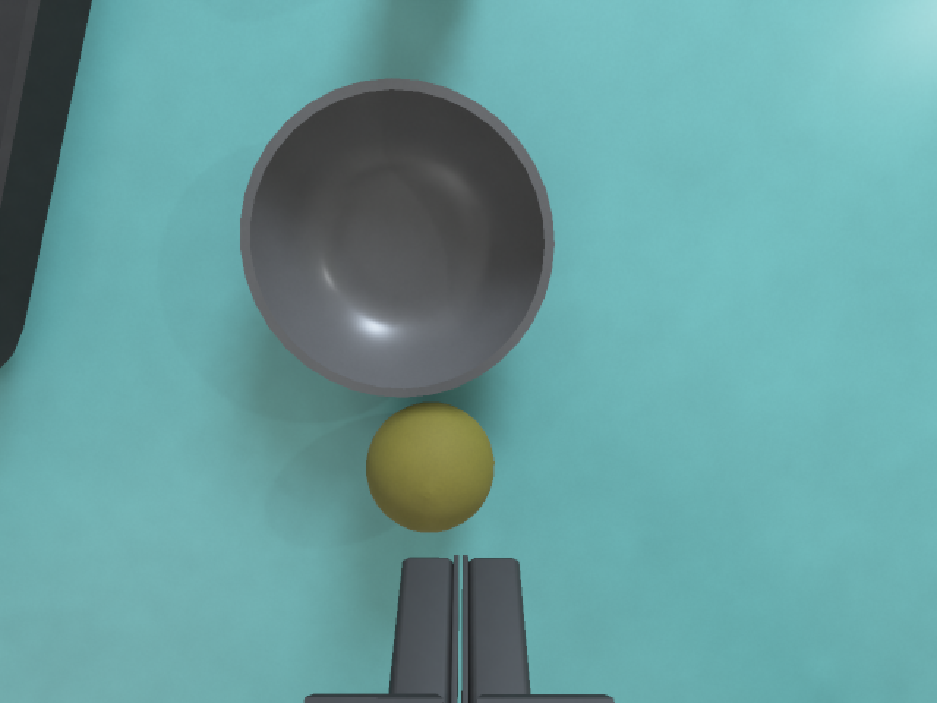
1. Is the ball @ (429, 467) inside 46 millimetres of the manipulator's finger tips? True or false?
false
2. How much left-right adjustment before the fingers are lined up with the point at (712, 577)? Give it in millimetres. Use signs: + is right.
+98
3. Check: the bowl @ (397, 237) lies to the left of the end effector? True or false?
true
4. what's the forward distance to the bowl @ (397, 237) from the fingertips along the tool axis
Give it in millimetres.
115
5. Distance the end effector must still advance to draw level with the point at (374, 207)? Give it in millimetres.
118
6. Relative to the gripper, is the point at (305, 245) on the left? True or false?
true
